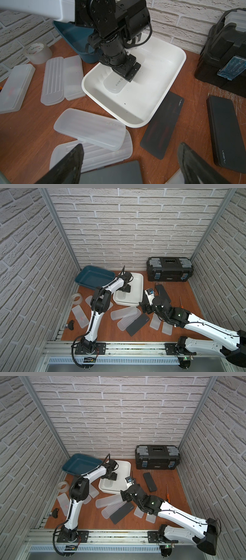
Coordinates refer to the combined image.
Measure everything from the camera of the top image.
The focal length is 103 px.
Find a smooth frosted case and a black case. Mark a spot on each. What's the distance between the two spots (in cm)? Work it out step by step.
Smooth frosted case: at (91, 127), depth ≈ 30.9 cm
Black case: at (163, 126), depth ≈ 31.0 cm
Gap in the image plane ≈ 21.4 cm
Depth gap = 31.0 − 30.9 = 0.1 cm
Straight-line distance = √(gap in the image plane² + depth gap²) = √(21.4² + 0.1²) = 21.4 cm
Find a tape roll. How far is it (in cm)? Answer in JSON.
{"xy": [37, 52], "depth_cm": 45.6}
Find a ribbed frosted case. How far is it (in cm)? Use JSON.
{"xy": [104, 152], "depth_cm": 28.3}
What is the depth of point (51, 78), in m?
0.41
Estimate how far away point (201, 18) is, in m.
0.43
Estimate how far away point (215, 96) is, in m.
0.35
